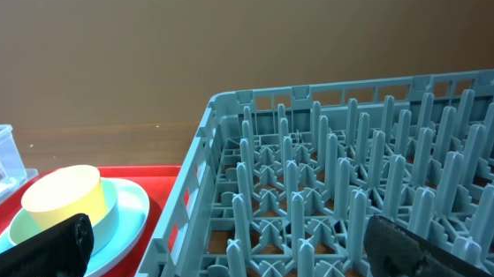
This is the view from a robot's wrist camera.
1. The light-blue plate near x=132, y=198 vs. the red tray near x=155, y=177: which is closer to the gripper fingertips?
the light-blue plate
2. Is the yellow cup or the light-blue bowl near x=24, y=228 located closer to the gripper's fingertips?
the yellow cup
